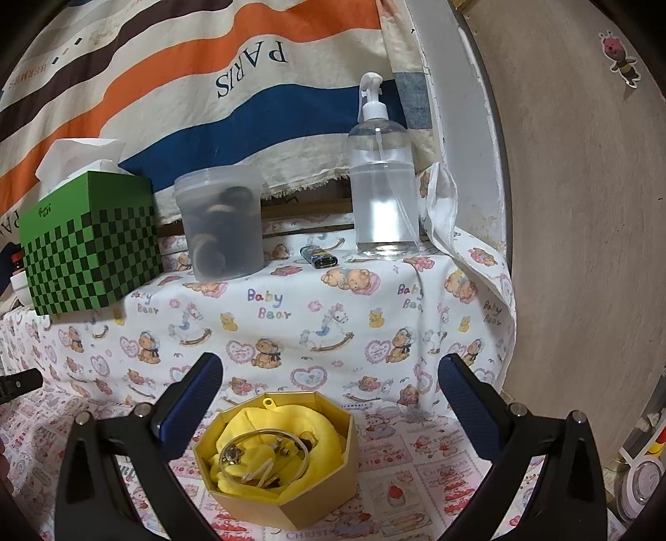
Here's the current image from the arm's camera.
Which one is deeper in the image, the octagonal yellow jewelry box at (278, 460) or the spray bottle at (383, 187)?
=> The spray bottle sits farther back.
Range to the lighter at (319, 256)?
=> The lighter at (319, 256) sits about 24.0 centimeters away.
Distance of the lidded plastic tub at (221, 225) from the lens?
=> It's about 21.1 centimeters away.
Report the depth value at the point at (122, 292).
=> 19.8 centimeters.
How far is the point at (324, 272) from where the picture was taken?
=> Maybe 21.8 centimeters.
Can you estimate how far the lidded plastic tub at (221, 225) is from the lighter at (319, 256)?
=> About 9.6 centimeters apart.
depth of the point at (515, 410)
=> Somewhere near 5.9 centimeters.
